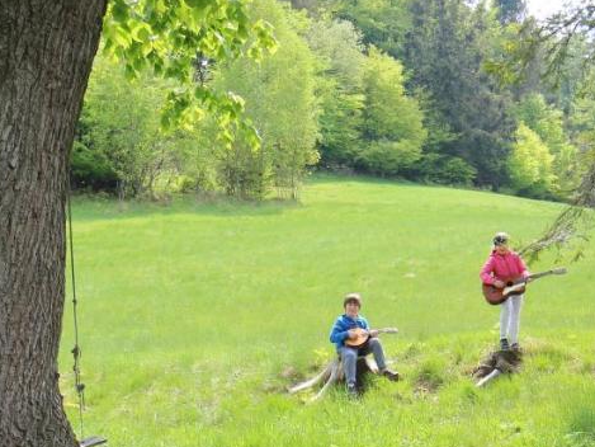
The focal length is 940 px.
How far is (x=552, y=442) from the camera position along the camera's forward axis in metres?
9.86

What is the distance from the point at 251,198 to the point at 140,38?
143 ft

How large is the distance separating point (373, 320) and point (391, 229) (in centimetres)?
1951

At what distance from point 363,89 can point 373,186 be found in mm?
11527

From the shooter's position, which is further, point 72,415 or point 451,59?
point 451,59

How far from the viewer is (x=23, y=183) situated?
4008 millimetres

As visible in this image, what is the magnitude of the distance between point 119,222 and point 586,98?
1227 inches

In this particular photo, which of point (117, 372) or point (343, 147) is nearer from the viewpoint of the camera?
point (117, 372)

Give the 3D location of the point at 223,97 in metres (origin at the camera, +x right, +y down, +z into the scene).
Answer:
(-0.60, -1.04, 8.22)

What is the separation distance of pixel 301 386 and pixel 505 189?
67.0 m

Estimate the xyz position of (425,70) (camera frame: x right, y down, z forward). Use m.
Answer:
(10.76, -12.50, 79.01)

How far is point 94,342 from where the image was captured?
20964mm

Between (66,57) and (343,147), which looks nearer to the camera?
(66,57)

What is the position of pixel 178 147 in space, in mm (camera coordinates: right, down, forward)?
(-5889, -3686, 49306)

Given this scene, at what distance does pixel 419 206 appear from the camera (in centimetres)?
4929

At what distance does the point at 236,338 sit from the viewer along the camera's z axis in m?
19.9

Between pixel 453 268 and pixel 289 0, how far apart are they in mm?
56385

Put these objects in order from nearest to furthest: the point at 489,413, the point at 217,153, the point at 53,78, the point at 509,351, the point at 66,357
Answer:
the point at 53,78
the point at 489,413
the point at 509,351
the point at 66,357
the point at 217,153

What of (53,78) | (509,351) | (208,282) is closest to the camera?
(53,78)

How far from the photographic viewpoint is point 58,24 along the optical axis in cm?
405

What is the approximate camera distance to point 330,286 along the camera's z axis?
91.0ft

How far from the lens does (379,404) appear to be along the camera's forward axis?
41.9ft

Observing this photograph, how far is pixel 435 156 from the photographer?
7689 cm
